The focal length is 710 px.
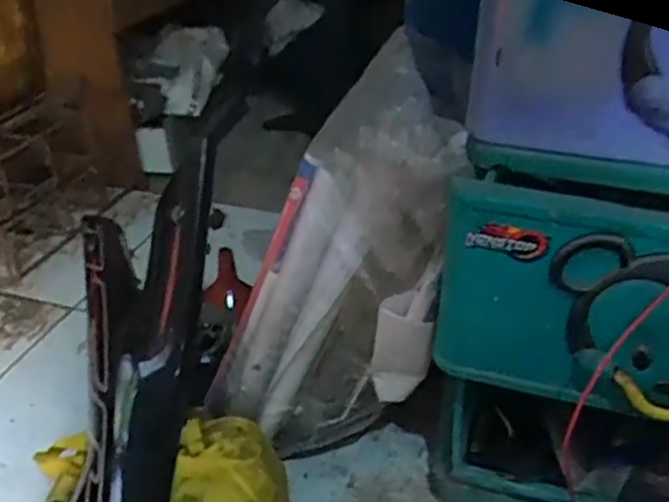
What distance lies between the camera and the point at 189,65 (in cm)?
143.5

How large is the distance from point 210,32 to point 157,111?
19.7 cm

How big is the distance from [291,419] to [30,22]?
35.55 inches

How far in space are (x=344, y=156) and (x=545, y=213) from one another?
0.640 ft

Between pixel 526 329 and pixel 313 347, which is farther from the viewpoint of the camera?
pixel 313 347

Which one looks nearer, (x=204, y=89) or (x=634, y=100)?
(x=634, y=100)

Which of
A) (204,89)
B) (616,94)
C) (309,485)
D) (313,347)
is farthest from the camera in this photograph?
(204,89)

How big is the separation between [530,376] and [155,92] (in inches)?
41.55

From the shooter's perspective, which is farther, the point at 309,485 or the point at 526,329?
the point at 309,485

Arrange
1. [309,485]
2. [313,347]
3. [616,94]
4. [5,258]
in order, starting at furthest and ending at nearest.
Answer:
1. [5,258]
2. [309,485]
3. [313,347]
4. [616,94]

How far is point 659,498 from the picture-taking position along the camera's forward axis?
0.748 m

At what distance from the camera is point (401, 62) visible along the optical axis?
64.9 centimetres

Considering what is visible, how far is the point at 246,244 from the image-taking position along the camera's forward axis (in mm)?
1242

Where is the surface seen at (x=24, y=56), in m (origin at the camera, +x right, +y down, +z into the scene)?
(-0.561, -0.352, 1.283)

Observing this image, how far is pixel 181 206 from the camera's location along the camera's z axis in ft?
2.383

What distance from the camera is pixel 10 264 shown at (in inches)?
47.81

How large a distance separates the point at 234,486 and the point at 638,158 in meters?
0.460

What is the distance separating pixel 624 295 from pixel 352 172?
9.94 inches

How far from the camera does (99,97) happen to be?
1348 mm

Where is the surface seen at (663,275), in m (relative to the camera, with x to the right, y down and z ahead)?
(0.251, 0.019, 0.539)

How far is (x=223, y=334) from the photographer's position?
881mm

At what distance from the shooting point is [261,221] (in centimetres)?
132.2

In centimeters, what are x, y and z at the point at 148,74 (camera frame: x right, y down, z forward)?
(-36.8, -35.1, 140.4)
